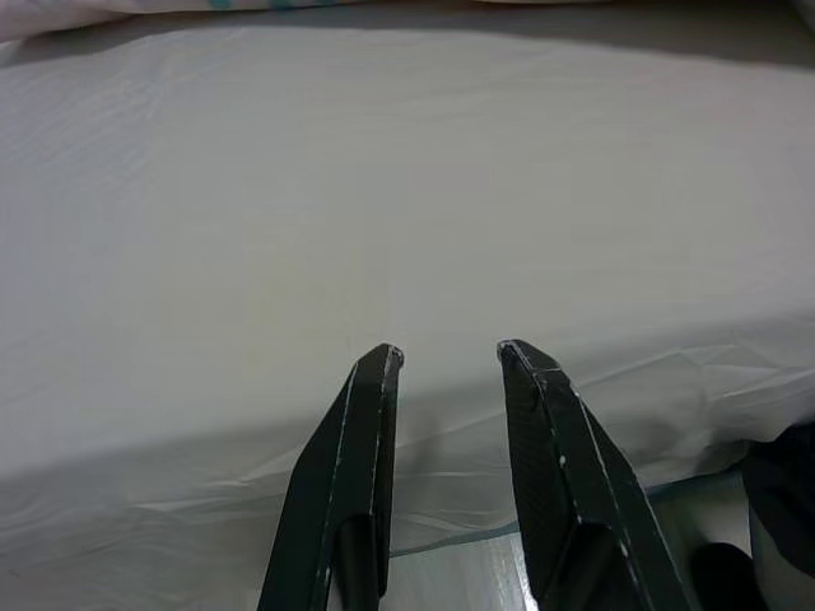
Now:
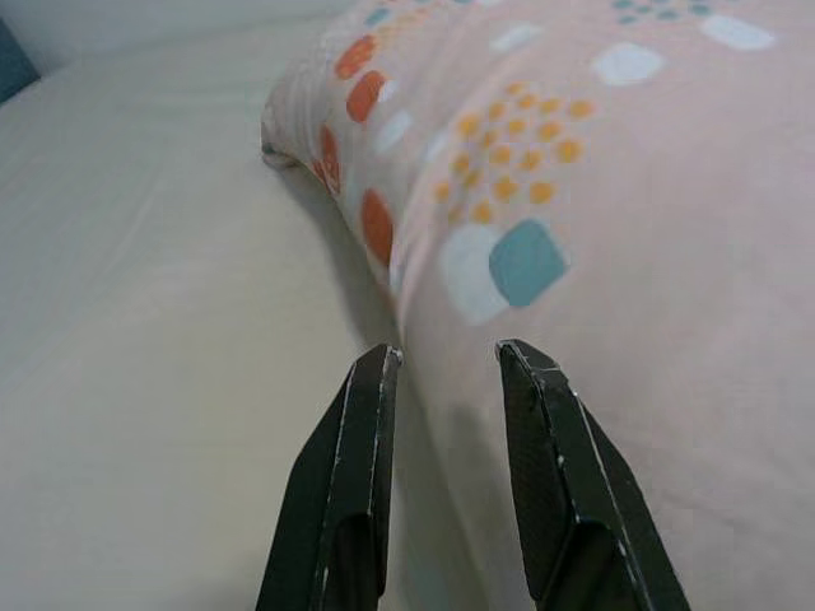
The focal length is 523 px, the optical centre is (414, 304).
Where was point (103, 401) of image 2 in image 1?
out of view
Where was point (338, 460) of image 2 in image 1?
on the gripper
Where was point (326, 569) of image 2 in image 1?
on the gripper
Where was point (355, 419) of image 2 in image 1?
on the gripper
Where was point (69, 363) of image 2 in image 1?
out of view
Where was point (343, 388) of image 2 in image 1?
on the gripper
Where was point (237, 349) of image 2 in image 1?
out of view
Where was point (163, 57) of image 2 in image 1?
out of view
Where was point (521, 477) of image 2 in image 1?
on the gripper
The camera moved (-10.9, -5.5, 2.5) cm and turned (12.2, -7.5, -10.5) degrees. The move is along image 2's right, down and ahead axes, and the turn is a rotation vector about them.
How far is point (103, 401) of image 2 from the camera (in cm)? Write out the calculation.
Same point in image 1: out of view, so can't triangulate
Estimated depth ≈ 32.3 cm
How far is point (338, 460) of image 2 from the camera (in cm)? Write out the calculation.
Same point in image 1: it moves with the camera, so can't triangulate
Estimated depth ≈ 7.6 cm
